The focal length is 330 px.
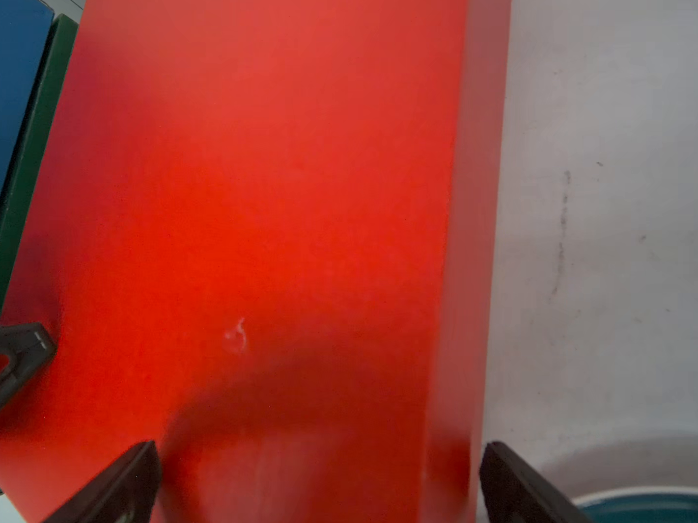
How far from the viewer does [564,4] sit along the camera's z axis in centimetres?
19.2

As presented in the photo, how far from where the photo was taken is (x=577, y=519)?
0.068m

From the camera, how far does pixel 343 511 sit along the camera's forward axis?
7.0 centimetres

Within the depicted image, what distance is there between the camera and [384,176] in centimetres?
8.3

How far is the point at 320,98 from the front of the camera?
0.097m

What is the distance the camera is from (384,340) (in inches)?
2.93

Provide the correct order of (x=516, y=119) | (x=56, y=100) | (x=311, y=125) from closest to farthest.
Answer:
(x=311, y=125) < (x=516, y=119) < (x=56, y=100)

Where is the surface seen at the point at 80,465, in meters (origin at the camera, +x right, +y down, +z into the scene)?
(-0.098, 0.070, 0.110)

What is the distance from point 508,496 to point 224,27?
6.72 inches

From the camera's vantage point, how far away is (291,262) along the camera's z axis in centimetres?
9.0

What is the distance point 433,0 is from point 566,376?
145 millimetres

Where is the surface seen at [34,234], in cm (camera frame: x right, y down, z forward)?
(-18.2, -1.4, 17.7)

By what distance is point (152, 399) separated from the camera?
0.337ft

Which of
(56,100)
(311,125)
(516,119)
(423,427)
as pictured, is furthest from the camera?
(56,100)

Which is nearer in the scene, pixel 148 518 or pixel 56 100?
pixel 148 518

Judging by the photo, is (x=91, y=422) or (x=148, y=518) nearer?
(x=148, y=518)

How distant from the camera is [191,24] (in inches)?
5.48

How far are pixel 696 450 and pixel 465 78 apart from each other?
15.1cm

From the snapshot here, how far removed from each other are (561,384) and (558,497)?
91 mm

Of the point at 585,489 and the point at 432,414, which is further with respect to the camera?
the point at 585,489

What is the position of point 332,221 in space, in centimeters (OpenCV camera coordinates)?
(-0.5, -1.0, 8.7)

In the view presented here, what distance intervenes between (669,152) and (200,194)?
7.71 inches

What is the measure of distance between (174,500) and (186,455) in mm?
12
